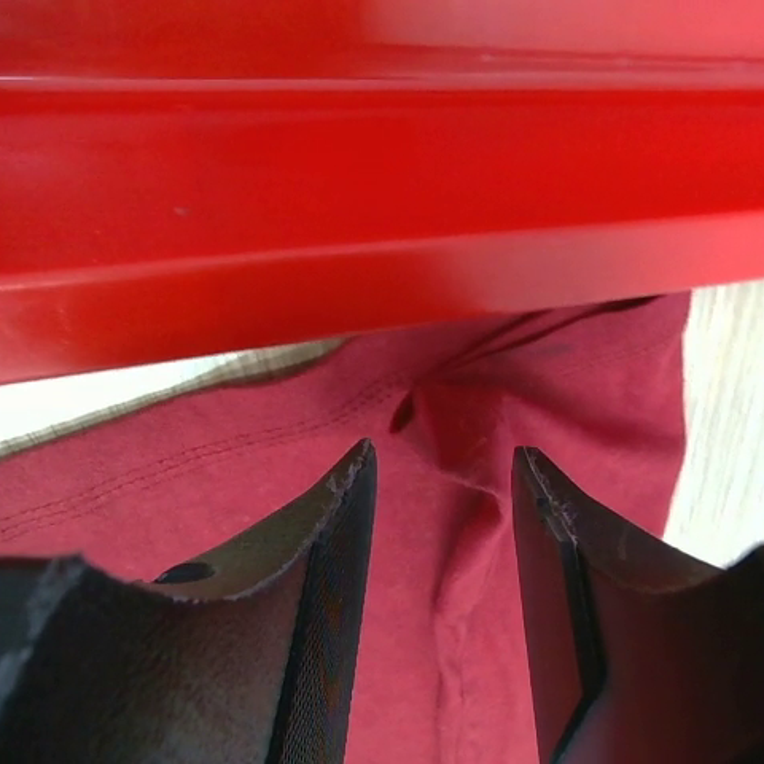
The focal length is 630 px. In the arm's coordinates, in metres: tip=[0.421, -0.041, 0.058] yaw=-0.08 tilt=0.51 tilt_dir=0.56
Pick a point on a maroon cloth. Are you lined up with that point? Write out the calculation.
Maroon cloth: pixel (139, 492)
Spot straight below the gripper: (388, 376)
Gap right in the image ≈ -0.072 m
Gap up in the image ≈ -0.021 m
Image right, in the arm's axes = (cos(yaw), sin(yaw)) = (cos(-0.08), sin(-0.08)) = (0.997, -0.080)
Image up, in the arm's axes = (-sin(yaw), cos(yaw)) = (0.080, 0.997)
Move = gap right * image right + gap up * image up = -0.072 * (0.997, -0.080) + (-0.021) * (0.080, 0.997) = (-0.073, -0.015) m
New position = tip + move = (0.421, -0.041) + (-0.073, -0.015) = (0.348, -0.056) m
Distance to move = sqrt((-0.073)^2 + (-0.015)^2) = 0.075 m
Lined up (within 0.02 m)? 0.075 >= 0.02, so no
